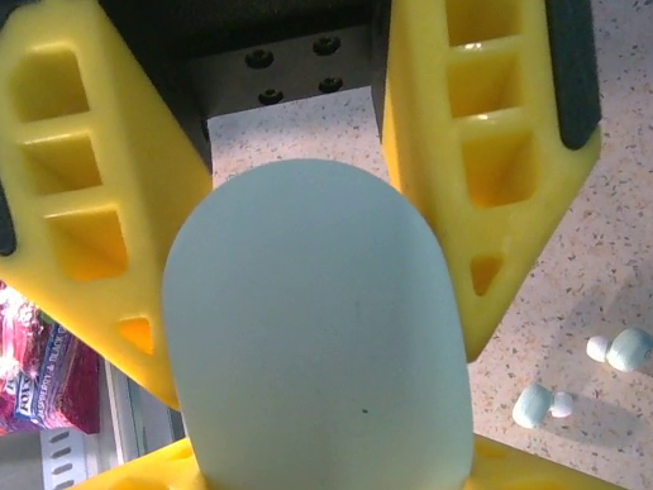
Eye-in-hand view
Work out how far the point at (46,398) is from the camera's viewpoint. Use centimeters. 31.2
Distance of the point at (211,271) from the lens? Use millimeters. 65
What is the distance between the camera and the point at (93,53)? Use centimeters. 7.0
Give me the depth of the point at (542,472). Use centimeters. 7.0
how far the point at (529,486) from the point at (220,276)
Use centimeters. 5.3
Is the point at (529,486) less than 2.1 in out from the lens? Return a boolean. False
